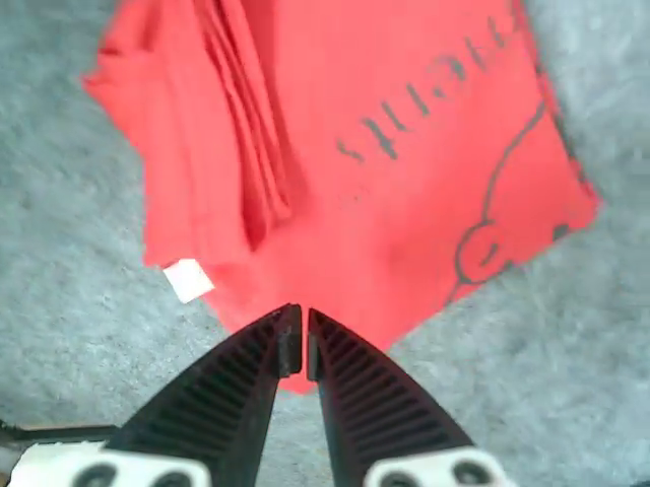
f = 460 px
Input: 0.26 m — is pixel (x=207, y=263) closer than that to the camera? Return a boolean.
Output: true
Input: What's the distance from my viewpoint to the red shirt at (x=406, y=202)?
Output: About 0.185 m from the camera.
